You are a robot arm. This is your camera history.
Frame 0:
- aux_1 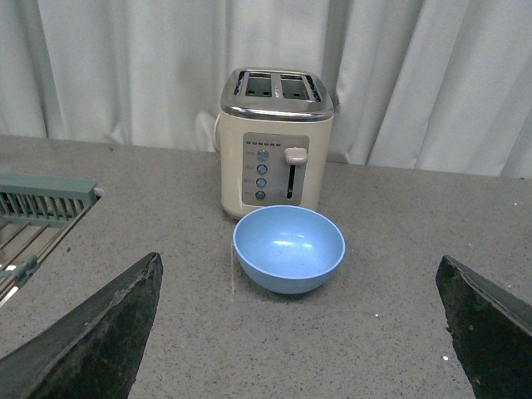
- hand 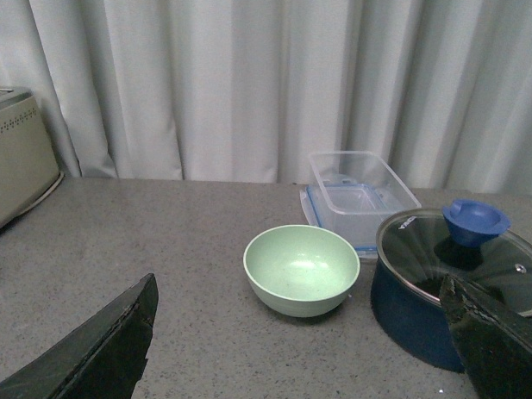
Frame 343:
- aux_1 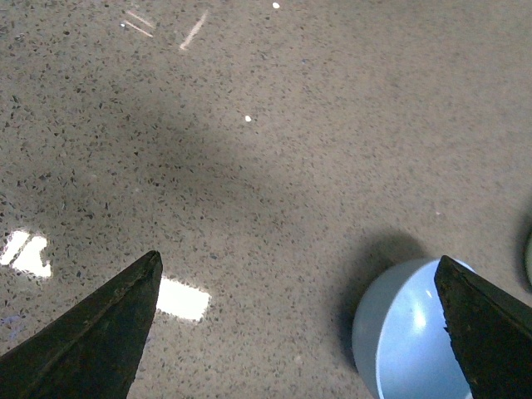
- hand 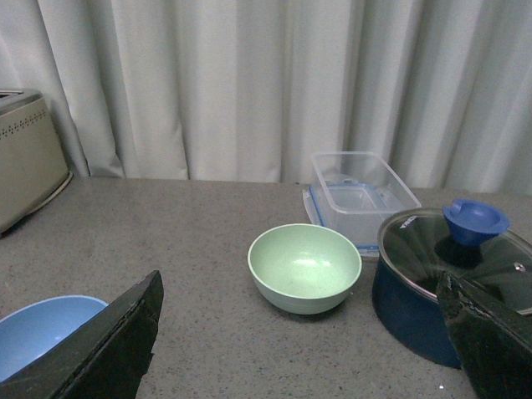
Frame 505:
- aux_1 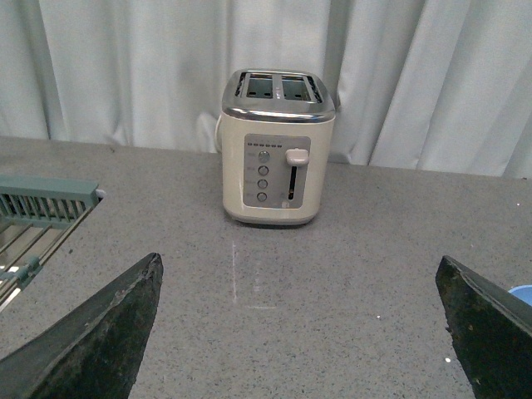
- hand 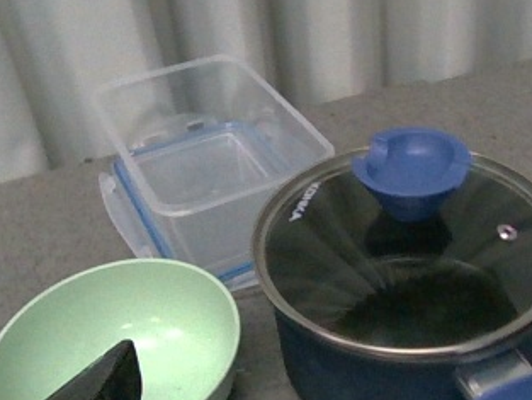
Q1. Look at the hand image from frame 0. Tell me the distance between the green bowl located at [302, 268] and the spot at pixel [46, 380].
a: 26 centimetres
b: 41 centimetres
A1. b: 41 centimetres

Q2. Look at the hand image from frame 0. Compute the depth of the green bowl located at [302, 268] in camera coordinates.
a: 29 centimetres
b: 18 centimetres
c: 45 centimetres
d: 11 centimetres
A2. c: 45 centimetres

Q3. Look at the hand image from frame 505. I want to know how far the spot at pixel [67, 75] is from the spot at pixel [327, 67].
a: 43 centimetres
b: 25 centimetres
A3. b: 25 centimetres

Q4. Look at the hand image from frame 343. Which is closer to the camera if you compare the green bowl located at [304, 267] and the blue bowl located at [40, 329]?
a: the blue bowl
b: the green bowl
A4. a: the blue bowl

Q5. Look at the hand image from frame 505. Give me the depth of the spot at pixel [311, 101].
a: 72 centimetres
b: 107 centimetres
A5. a: 72 centimetres

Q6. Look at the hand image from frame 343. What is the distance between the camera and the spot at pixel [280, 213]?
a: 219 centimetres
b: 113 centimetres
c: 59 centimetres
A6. c: 59 centimetres

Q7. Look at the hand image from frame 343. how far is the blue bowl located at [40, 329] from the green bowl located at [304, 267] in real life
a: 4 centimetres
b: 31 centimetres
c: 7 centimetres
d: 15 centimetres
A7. b: 31 centimetres

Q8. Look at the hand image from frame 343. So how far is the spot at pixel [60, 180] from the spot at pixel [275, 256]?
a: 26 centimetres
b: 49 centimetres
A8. b: 49 centimetres

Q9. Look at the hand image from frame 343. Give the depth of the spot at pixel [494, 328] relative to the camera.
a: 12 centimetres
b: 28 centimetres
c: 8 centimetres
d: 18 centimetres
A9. c: 8 centimetres

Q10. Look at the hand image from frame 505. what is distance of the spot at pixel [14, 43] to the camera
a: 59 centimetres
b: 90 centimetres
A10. a: 59 centimetres

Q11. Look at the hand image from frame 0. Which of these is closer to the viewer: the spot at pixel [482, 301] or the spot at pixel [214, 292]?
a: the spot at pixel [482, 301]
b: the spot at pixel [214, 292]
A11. a: the spot at pixel [482, 301]

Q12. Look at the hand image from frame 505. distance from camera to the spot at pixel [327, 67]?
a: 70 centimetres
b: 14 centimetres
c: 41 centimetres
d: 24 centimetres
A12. a: 70 centimetres

